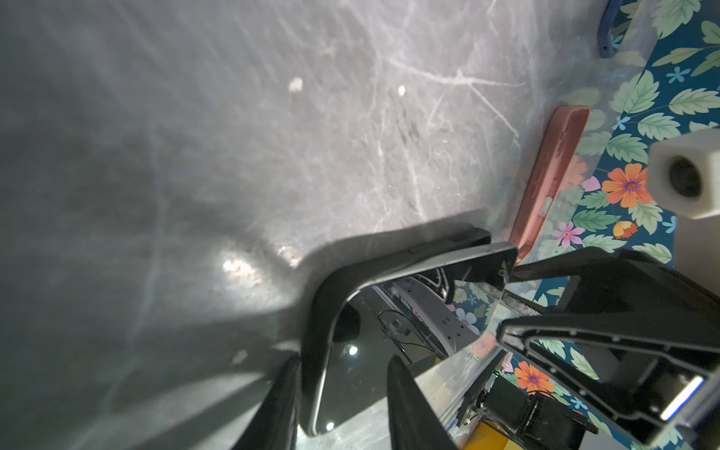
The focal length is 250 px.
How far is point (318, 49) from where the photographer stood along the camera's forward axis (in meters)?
0.060

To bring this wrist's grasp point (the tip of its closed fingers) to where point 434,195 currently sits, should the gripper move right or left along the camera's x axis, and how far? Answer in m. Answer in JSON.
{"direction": "right", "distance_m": 0.044}

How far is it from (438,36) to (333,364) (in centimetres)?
11.2

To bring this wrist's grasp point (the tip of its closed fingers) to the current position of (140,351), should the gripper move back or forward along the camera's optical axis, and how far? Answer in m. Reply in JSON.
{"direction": "back", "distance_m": 0.036}

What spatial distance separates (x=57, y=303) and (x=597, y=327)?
20.3cm

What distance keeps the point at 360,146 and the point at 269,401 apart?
0.075 m

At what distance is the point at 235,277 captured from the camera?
67 millimetres

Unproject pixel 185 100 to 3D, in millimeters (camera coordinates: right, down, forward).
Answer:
(-30, -23, 47)

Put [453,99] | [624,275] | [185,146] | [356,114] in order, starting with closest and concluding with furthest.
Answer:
[185,146], [356,114], [453,99], [624,275]

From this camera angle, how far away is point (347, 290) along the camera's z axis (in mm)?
84

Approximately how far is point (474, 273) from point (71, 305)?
155 millimetres

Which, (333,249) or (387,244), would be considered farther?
(387,244)

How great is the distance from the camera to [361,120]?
0.076 meters

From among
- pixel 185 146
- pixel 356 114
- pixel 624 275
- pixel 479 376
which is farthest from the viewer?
pixel 479 376

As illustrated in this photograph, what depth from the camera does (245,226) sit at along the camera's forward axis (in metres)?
0.064

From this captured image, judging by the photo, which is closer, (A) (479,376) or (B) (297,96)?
(B) (297,96)

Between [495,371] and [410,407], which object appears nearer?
[410,407]

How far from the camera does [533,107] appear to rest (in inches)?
6.63

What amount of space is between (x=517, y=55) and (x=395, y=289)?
129 millimetres

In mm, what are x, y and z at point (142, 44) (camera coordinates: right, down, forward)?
(-33, -28, 41)

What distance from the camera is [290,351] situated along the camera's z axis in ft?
0.302

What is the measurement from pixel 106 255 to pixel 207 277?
0.064 feet

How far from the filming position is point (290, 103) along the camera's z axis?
0.198 ft

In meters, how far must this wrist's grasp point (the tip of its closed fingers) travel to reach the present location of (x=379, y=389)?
0.025

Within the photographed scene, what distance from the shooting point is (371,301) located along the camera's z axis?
0.298 feet

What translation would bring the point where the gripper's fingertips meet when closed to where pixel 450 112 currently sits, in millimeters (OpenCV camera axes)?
(45, -96, 12)

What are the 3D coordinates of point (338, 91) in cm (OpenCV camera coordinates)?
(-0.2, -3.4, 6.8)
